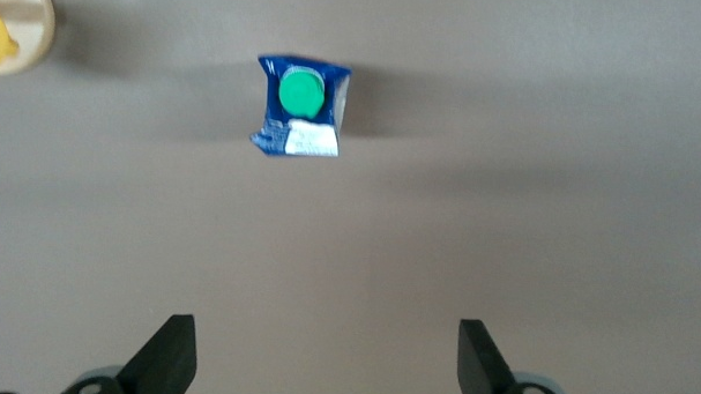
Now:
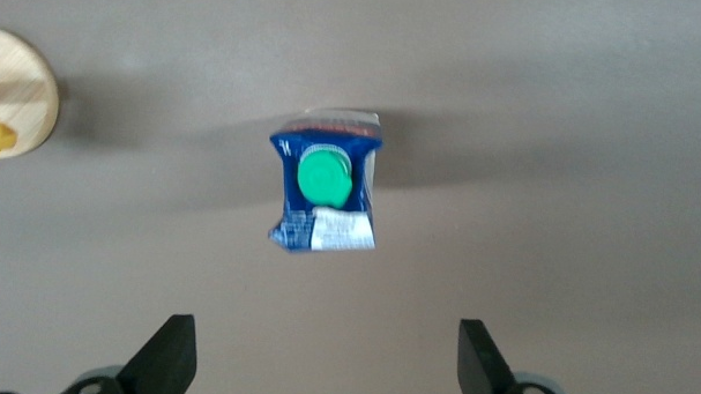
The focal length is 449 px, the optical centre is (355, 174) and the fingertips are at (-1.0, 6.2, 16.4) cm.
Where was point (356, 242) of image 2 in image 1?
[323, 150]
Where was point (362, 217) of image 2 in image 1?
[329, 130]
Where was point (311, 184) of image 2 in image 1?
[290, 98]
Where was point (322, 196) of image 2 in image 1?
[298, 109]
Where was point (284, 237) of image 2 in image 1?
[263, 141]
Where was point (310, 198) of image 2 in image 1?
[288, 109]
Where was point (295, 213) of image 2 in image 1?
[273, 122]
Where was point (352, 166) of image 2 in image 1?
[325, 87]
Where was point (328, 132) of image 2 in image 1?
[307, 59]
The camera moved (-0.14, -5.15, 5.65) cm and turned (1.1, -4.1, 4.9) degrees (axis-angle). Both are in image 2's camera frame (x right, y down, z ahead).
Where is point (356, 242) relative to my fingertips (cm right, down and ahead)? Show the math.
Match in image 1: (323, 150)
Lens distortion: small
With the camera's turn undone = (323, 150) rotated by (-1.1, 4.1, -4.9) degrees = (354, 160)
Disparity in y = 160 - 242 = -82 px
Pixels from centre = 160 - 174 = -14 px
Depth = (focal length × move down - pixels from centre × move ahead) / disparity = (449 × (-5.15) - (-14) × 5.65) / (-82) = (-2312.35 - (-79.1)) / (-82) = -2233.25 / (-82) = 27.2 cm
Right of the camera = (x - centre x) × depth / focal length = (356 - 355) × 27.2 / 449 = 0.1 cm
Down from the camera = (y - centre y) × depth / focal length = (242 - 174) × 27.2 / 449 = 4.1 cm
From the fingertips = (right, down, depth) - fingertips = (0.1, 4.1, 27.2) - (-1.0, 6.2, 16.4) = (1.1, -2.1, 10.8) cm
Is that point where the fingertips would close? no
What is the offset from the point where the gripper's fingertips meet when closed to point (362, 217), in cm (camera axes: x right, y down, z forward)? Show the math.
Match in image 1: (329, 130)
Lens distortion: small
With the camera's turn undone = (329, 130) rotated by (-1.1, 4.1, -4.9) degrees = (358, 140)
Disparity in y = 140 - 217 = -77 px
Pixels from centre = 140 - 174 = -34 px
Depth = (focal length × move down - pixels from centre × move ahead) / disparity = (449 × (-5.15) - (-34) × 5.65) / (-77) = (-2312.35 - (-192.1)) / (-77) = -2120.25 / (-77) = 27.5 cm
Right of the camera = (x - centre x) × depth / focal length = (362 - 355) × 27.5 / 449 = 0.4 cm
Down from the camera = (y - centre y) × depth / focal length = (217 - 174) × 27.5 / 449 = 2.6 cm
From the fingertips = (right, down, depth) - fingertips = (0.4, 2.6, 27.5) - (-1.0, 6.2, 16.4) = (1.4, -3.6, 11.1) cm
Is that point where the fingertips would close? no
